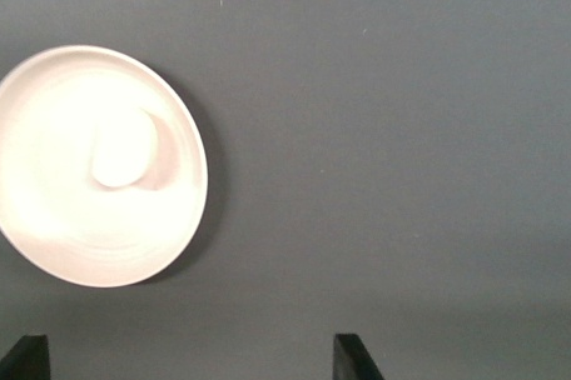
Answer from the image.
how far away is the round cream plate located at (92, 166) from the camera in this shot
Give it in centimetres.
37.0
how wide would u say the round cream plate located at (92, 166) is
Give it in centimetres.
19.8
